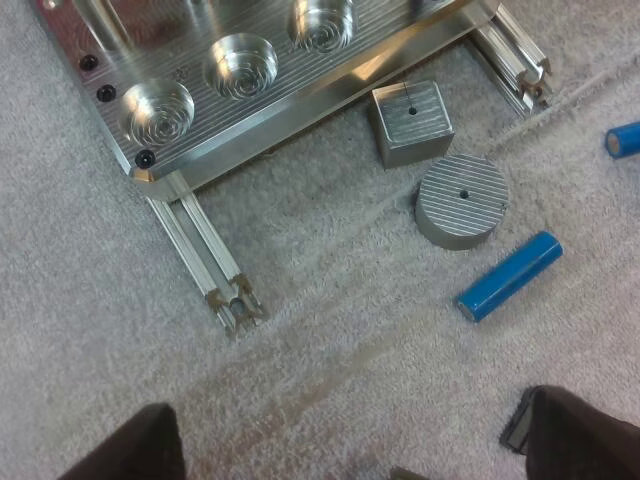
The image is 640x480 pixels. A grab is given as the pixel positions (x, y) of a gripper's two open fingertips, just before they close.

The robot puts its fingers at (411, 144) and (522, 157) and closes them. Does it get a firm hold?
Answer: No

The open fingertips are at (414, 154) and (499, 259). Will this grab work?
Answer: No

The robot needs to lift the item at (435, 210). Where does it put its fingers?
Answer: [[402, 182], [513, 233]]

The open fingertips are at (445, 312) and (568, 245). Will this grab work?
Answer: Yes

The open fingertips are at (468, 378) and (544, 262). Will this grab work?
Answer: No

